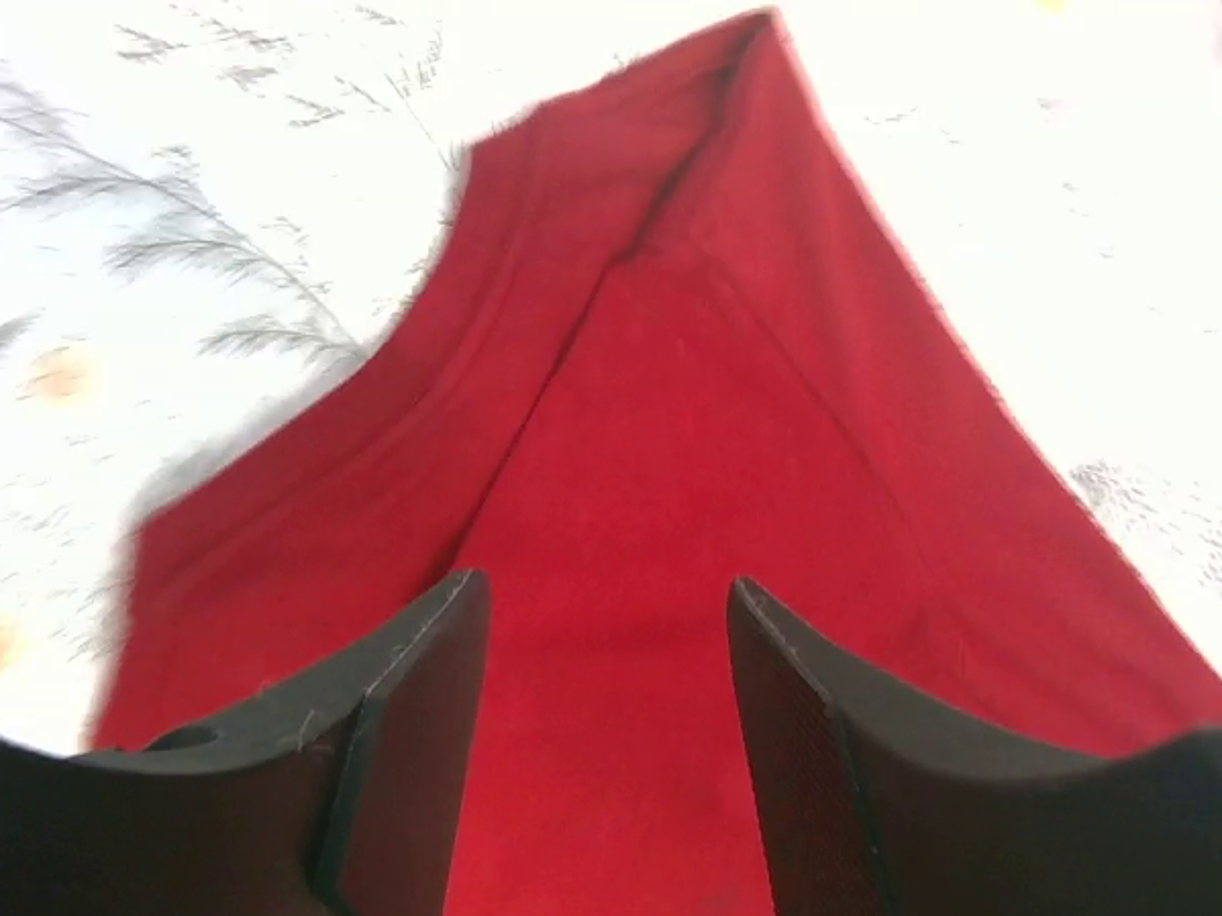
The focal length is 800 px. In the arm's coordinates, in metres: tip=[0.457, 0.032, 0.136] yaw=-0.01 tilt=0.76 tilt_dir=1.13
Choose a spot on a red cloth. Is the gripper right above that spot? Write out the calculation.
Red cloth: at (672, 376)
Where the gripper would land: (470, 483)
Offset right in the picture: about 0.071 m
Offset up in the picture: about 0.033 m
Picture right, in the arm's axes = (cos(yaw), sin(yaw)) = (cos(-0.01), sin(-0.01)) = (1.000, -0.010)
Picture up, in the arm's axes = (-sin(yaw), cos(yaw)) = (0.010, 1.000)
Move = offset right * picture right + offset up * picture up = 0.071 * (1.000, -0.010) + 0.033 * (0.010, 1.000) = (0.071, 0.032) m
Goal = tip + move = (0.457, 0.032) + (0.071, 0.032) = (0.528, 0.064) m
Distance to move = sqrt(0.071^2 + 0.032^2) = 0.078 m
Lined up (within 0.02 m)? 0.078 >= 0.02, so no
